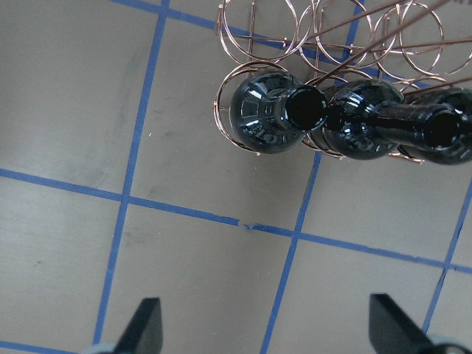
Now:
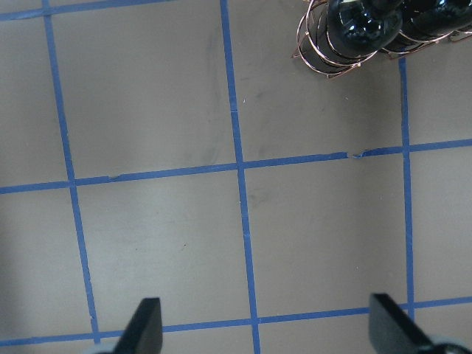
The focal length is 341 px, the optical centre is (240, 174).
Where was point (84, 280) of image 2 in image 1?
out of view
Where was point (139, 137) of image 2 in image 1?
[21, 133]
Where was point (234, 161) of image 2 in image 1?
[120, 191]
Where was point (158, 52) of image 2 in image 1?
[72, 50]
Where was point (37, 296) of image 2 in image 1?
out of view
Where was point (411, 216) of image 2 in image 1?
[280, 299]
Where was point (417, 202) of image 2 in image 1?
[290, 287]
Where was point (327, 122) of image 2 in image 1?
[228, 184]
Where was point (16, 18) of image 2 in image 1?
out of view
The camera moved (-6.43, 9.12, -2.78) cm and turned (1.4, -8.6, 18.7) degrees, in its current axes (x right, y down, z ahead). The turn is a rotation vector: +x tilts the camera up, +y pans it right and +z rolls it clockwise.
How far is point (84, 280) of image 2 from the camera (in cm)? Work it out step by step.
Same point in image 1: out of view, so can't triangulate
Depth by eye ~ 51.4 cm
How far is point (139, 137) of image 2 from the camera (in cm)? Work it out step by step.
Same point in image 1: (21, 133)
Lens distortion: small
Corrected for the turn = (21, 133) rotated by (-1.4, 8.6, -18.7) degrees = (87, 203)
Disparity in y = 203 - 137 = 66 px
Pixels from centre = 203 - 174 = 29 px
Depth = (focal length * move down - pixels from centre * move ahead) / disparity = (341 * 9.12 - 29 * (-2.78)) / 66 = (3109.92 - (-80.62)) / 66 = 3190.54 / 66 = 48.3 cm
